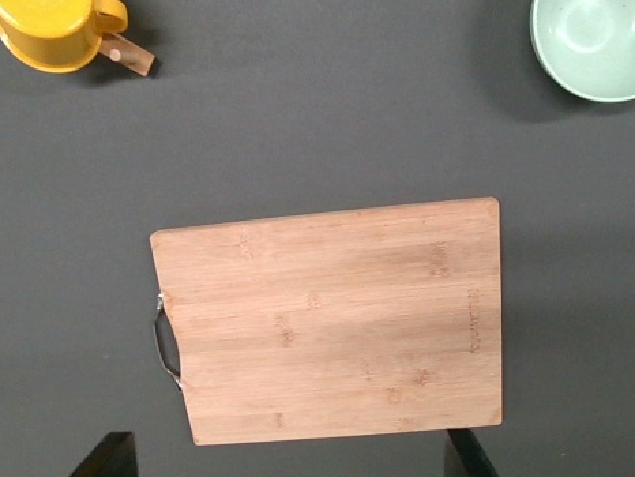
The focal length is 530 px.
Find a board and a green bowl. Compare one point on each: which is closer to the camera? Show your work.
Board: pixel (329, 320), depth ≈ 52.4 cm
Green bowl: pixel (624, 10), depth ≈ 43.5 cm
Depths: 43.5 < 52.4
Closer to the camera: green bowl
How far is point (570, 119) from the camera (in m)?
0.470
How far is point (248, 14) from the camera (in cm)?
45.7
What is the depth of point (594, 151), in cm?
47.8
